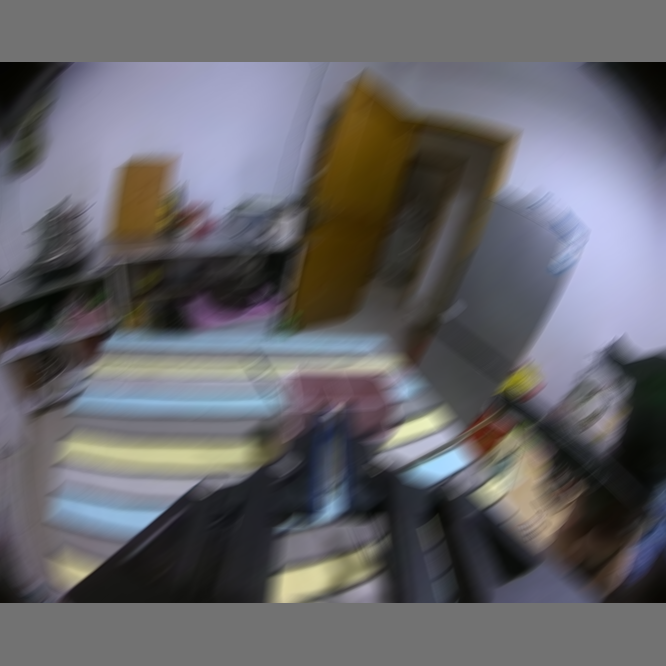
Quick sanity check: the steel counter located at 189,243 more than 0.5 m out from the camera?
yes
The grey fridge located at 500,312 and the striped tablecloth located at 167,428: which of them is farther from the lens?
the grey fridge
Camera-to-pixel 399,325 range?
2.67 m
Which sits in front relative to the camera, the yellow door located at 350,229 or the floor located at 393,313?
the yellow door
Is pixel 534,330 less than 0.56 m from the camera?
no
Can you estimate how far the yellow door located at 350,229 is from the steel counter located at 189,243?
1.14 m
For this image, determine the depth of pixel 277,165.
1.38 m
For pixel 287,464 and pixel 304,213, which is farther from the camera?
pixel 304,213
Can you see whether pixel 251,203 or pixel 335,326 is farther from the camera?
pixel 335,326
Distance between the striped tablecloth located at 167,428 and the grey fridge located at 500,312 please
1.31 m
